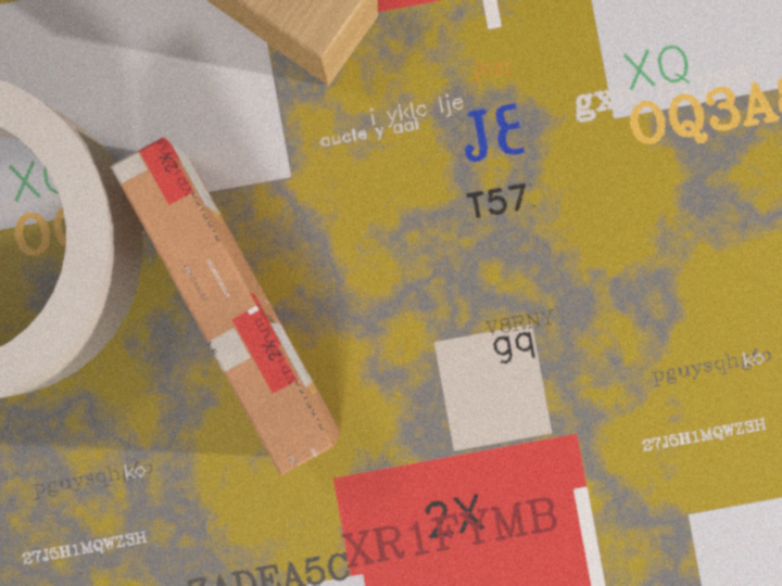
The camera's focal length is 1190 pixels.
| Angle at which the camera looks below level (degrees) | 88 deg |
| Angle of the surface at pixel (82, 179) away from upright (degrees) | 90 deg |
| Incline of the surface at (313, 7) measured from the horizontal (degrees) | 0 deg |
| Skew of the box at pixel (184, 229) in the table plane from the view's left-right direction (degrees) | 61 deg |
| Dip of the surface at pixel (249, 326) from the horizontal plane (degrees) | 0 deg |
